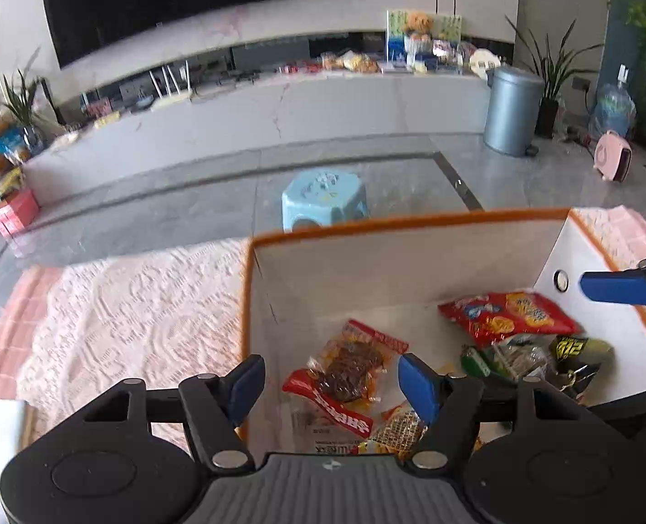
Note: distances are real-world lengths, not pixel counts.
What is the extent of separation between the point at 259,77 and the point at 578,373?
5.368 ft

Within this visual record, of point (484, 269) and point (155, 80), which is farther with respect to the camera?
point (155, 80)

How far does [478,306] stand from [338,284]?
0.131 metres

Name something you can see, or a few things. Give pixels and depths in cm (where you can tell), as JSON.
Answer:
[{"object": "grey bin", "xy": [510, 111], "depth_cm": 123.8}, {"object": "red chip bag", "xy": [508, 315], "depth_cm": 26.7}, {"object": "green pack", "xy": [480, 363], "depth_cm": 25.4}, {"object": "light blue stool", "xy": [325, 197], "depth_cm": 93.1}, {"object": "pink lace cloth", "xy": [115, 322]}]

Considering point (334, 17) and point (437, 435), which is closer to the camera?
point (437, 435)

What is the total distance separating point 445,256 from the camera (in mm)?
280

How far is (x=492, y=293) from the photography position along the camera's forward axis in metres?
0.310

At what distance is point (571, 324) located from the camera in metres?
0.244

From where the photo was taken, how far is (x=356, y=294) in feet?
1.006

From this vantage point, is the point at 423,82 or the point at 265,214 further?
the point at 423,82

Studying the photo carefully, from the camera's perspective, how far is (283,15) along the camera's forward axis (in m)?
1.271

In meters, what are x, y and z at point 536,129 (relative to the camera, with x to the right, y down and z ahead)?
(1.185, -0.761, 1.528)

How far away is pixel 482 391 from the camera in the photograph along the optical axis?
0.276 ft

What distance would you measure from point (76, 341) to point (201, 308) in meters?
0.176

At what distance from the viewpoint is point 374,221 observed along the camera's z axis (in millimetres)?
252

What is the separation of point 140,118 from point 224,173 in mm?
507

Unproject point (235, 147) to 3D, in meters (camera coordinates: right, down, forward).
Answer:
(-0.409, -0.539, 1.489)

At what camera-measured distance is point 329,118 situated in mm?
1440
